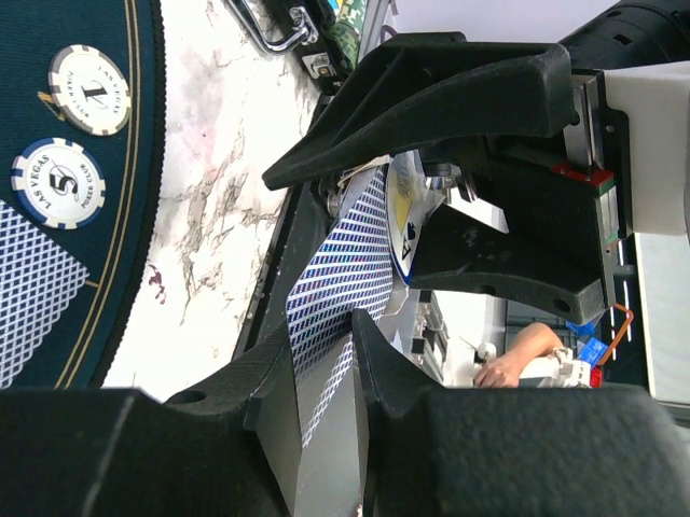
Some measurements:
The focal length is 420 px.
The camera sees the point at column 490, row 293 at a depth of 7.5 inches.
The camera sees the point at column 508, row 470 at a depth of 1.2 inches.
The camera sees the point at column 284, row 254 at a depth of 15.1 inches.
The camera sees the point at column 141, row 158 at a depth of 9.0 inches.
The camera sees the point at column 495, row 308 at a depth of 89.8 inches.
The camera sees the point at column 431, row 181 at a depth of 8.9 inches.
